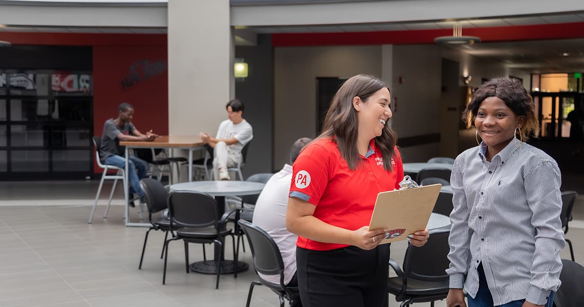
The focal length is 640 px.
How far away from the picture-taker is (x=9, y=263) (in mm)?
6266

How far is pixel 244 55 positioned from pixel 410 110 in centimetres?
393

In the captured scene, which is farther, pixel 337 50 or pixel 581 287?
pixel 337 50

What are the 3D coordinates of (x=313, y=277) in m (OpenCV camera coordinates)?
(0.08, 0.45, 2.34)

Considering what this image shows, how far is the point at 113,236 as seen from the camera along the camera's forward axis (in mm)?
7633

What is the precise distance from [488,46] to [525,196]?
1448cm

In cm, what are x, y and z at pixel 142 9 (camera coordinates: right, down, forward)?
(-222, -213, 948)

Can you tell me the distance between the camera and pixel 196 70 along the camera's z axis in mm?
9484

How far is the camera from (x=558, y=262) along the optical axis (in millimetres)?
2115

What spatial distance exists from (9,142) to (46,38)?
2361mm

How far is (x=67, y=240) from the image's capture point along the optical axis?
24.3ft

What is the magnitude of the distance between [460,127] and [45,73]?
11.8 meters

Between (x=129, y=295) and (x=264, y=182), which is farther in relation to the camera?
(x=264, y=182)

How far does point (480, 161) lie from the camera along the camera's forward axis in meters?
2.33

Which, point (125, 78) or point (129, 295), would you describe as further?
point (125, 78)

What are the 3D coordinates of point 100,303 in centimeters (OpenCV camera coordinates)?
(-148, 116, 493)

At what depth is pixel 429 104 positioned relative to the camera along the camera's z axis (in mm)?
16047

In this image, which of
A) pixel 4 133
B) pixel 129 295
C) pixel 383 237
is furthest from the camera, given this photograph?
pixel 4 133

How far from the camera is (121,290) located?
5.32 m

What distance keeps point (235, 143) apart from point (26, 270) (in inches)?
134

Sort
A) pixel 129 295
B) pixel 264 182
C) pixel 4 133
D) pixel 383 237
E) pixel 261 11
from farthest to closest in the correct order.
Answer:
pixel 4 133
pixel 261 11
pixel 264 182
pixel 129 295
pixel 383 237

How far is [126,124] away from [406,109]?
705 centimetres

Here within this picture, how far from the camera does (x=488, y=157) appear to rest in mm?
2332
